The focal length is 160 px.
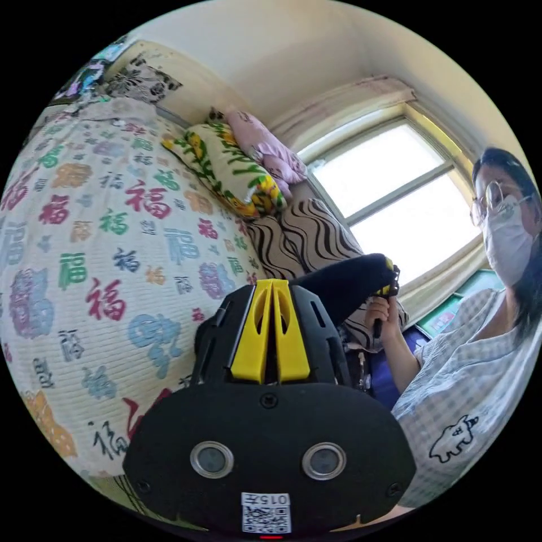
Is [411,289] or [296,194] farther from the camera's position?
[296,194]

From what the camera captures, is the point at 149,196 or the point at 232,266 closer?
the point at 149,196

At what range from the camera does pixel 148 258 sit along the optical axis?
16.69 inches

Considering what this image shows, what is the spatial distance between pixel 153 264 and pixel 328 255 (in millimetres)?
900

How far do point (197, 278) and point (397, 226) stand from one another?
153.2cm

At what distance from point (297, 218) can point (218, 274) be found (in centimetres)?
68.0

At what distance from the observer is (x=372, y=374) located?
1.945 ft

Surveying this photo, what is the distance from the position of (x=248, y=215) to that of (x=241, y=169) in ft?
1.153

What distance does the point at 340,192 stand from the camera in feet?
4.452

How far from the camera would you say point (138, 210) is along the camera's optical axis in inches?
17.33

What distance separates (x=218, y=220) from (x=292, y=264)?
0.536 metres

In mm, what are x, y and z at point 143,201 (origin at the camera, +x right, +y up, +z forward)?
(-524, 304, 469)

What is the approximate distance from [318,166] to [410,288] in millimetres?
1349

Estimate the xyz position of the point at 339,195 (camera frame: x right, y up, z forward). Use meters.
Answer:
(0.654, 0.796, 1.366)

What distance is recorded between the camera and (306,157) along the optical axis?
4.465 ft

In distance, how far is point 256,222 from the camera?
1127mm

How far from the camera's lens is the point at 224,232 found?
0.877 metres

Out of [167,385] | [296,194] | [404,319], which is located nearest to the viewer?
[167,385]

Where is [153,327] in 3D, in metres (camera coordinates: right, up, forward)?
(-0.328, -0.139, 0.350)

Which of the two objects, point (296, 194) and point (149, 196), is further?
point (296, 194)

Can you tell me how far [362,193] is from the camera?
1242mm

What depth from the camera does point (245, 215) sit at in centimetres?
111.6

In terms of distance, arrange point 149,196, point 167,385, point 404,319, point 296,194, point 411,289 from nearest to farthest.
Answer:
1. point 167,385
2. point 149,196
3. point 404,319
4. point 411,289
5. point 296,194
